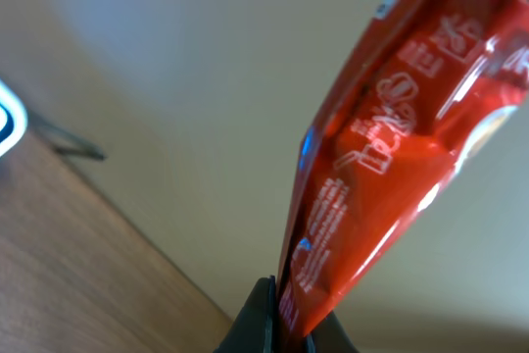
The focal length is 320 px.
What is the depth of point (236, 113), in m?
0.285
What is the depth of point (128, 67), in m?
0.263
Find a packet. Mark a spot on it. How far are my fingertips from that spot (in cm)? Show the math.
Where the fingertips would meet: pixel (287, 292), depth ≈ 9.5 cm
Packet: pixel (449, 60), depth ≈ 5.3 cm
Forward = object depth - fingertip depth = 5.3 - 9.5 = -4.2 cm
Right of the fingertips ≈ 2.7 cm
Down from the fingertips ≈ -5.4 cm
Total distance = √(forward² + right² + down²) = √((-4.2)² + 2.7² + (-5.4)²) = 7.4 cm
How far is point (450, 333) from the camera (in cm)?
57.8
